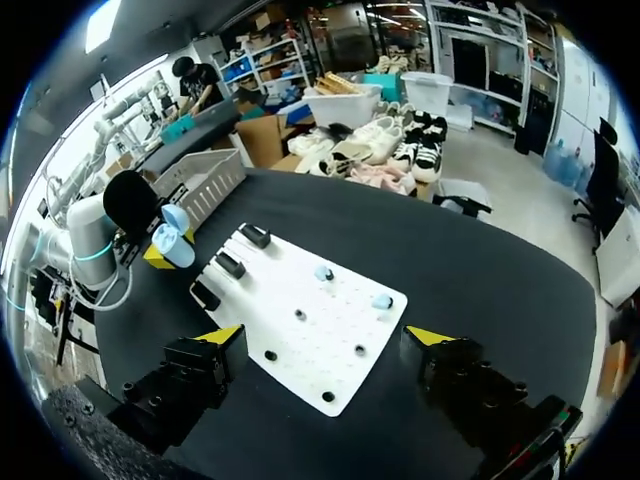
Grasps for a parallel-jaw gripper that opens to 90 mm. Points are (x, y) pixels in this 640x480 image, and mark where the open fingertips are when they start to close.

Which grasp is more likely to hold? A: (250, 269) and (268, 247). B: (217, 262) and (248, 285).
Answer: B

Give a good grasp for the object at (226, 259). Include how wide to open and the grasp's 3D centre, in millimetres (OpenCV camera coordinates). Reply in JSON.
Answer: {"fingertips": [[225, 280], [242, 258]], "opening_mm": 42, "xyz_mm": [-135, 27, 295]}

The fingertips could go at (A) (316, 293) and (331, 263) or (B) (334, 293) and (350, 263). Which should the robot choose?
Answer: A

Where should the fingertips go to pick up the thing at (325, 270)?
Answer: [[312, 275], [339, 282]]

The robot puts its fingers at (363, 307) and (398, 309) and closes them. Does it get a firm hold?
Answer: Yes

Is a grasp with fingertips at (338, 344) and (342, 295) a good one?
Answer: No

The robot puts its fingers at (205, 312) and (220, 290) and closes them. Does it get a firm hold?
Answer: Yes

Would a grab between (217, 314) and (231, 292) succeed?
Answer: No

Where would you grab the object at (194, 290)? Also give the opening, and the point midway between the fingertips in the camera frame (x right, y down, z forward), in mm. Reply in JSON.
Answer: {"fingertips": [[200, 308], [217, 286]], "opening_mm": 43, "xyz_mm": [-172, 70, 276]}

